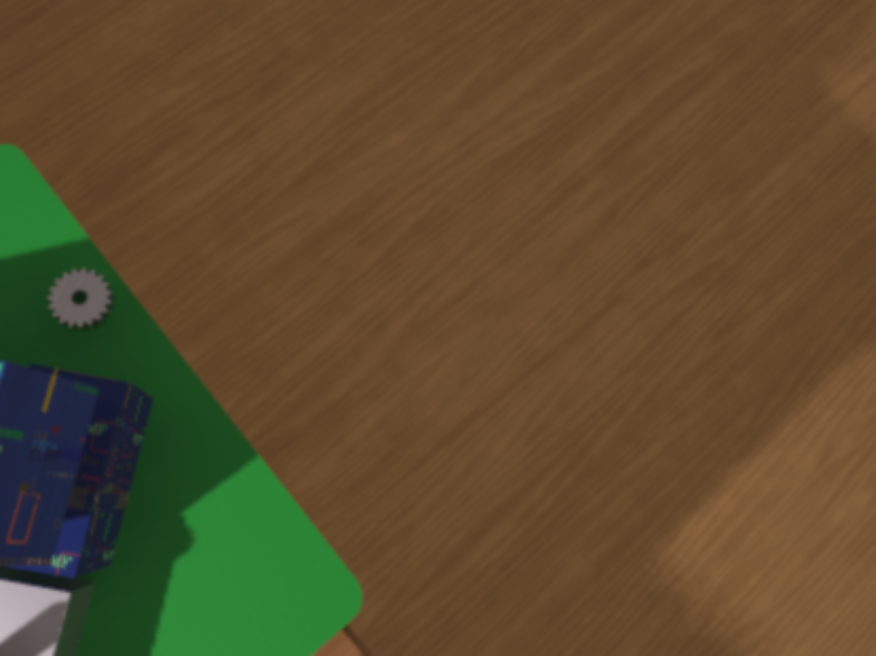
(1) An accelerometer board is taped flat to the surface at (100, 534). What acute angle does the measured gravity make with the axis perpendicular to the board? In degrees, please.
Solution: approx. 90°
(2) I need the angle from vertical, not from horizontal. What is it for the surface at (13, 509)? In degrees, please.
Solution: approx. 30°
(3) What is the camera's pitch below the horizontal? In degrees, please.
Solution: approx. 74°
